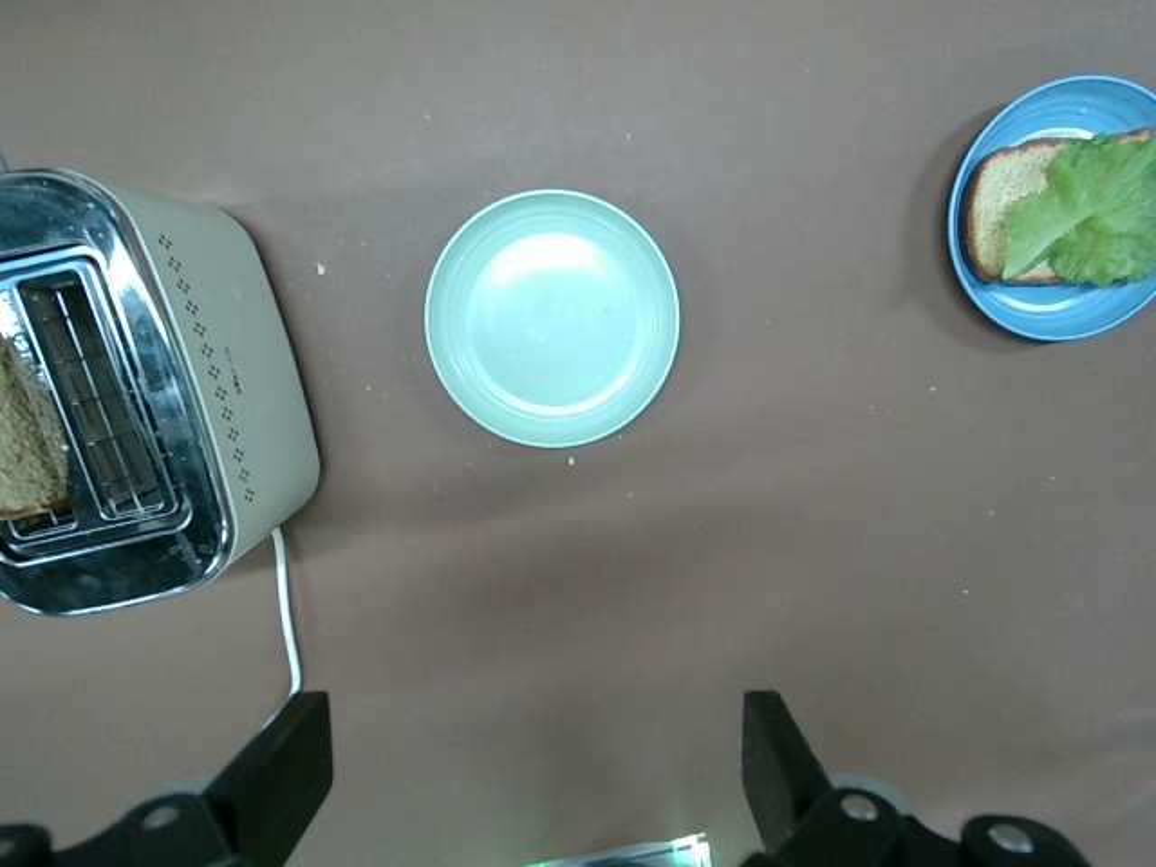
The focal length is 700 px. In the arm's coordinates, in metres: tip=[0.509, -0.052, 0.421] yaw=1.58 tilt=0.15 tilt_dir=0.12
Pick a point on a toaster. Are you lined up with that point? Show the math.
Toaster: at (141, 324)
Spot straight below the gripper: (562, 398)
Offset right in the picture ≈ -0.227 m
Offset up in the picture ≈ 0.079 m
Picture right, in the arm's axes = (cos(yaw), sin(yaw)) = (cos(1.58), sin(1.58)) = (-0.009, 1.000)
Picture up, in the arm's axes = (-sin(yaw), cos(yaw)) = (-1.000, -0.009)
Move = offset right × picture right + offset up × picture up = -0.227 × (-0.009, 1.000) + 0.079 × (-1.000, -0.009) = (-0.077, -0.228) m
Goal = tip + move = (0.509, -0.052) + (-0.077, -0.228) = (0.432, -0.280) m
Distance to move = √((-0.077)² + (-0.228)²) = 0.241 m
Lined up (within 0.02 m)? 0.241 ≥ 0.02, so no
